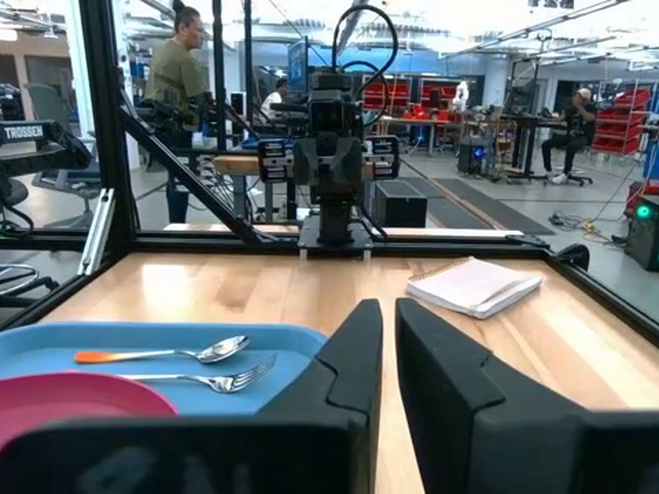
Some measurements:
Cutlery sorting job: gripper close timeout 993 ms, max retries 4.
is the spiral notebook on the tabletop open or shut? The notebook is shut.
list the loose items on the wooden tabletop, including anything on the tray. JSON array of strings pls ["blue tray", "pink plate", "spoon", "fork", "notebook"]
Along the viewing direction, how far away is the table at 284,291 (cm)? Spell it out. Sixty-three centimetres
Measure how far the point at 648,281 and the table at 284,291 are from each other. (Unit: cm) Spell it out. Three hundred thirty-three centimetres
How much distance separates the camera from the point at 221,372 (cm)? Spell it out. Forty-four centimetres
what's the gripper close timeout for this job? The gripper close timeout is 993 ms.
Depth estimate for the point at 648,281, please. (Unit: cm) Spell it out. Three hundred two centimetres
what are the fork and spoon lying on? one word Tray
